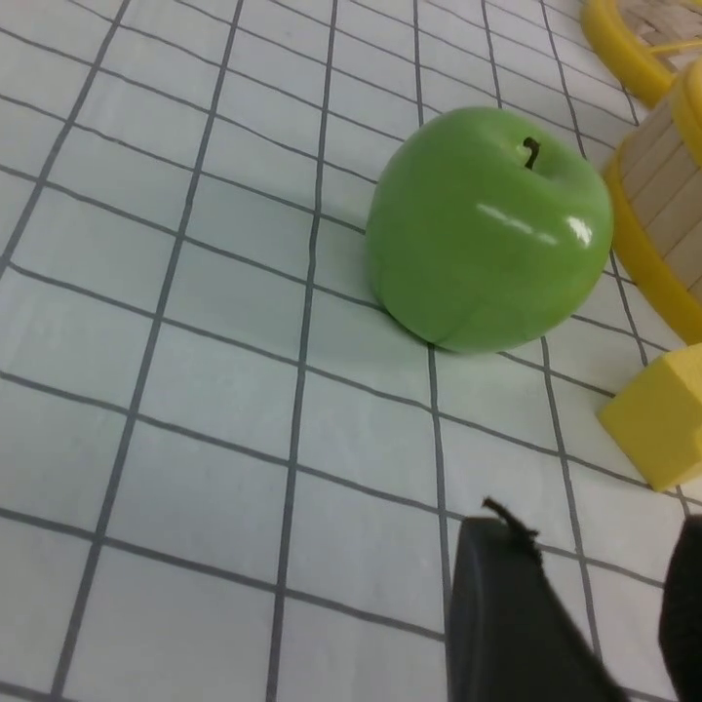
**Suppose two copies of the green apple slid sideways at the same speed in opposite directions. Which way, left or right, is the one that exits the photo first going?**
Right

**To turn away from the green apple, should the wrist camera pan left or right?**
Left

